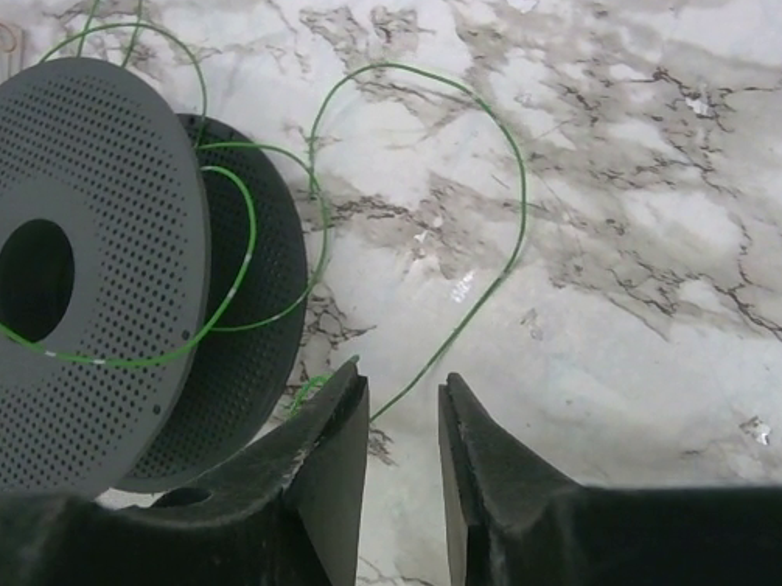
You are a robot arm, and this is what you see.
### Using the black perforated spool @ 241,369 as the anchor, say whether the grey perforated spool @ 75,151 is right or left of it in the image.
left

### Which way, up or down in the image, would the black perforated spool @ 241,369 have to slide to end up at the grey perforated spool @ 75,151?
up

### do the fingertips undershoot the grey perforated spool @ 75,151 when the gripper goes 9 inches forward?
no

